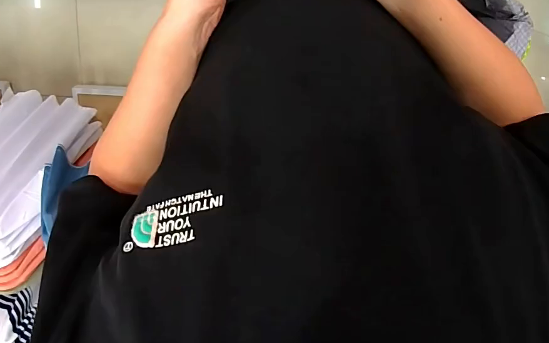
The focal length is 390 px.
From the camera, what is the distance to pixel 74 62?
1.462 m

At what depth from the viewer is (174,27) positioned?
1.113 feet

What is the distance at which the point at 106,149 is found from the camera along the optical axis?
384mm

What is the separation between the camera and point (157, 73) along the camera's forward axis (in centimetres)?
36.1

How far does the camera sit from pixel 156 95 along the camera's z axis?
0.370m

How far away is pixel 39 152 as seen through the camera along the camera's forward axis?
905 millimetres

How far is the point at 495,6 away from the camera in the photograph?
41.34 inches

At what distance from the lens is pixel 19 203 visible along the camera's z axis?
0.743 metres

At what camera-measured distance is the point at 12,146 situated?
2.922 feet
